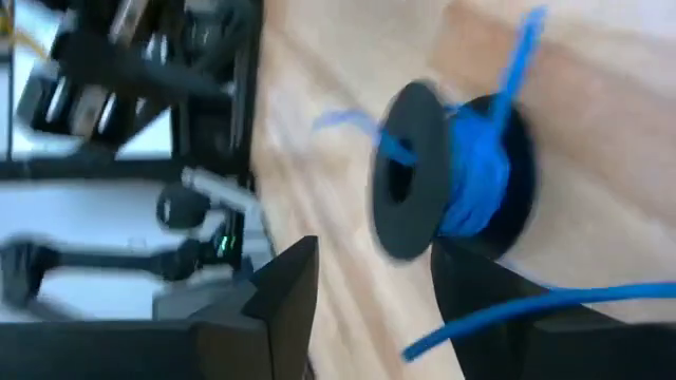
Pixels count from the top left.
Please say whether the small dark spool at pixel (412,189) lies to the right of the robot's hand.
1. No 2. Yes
2

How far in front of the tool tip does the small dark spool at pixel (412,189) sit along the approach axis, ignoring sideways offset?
2.4 cm

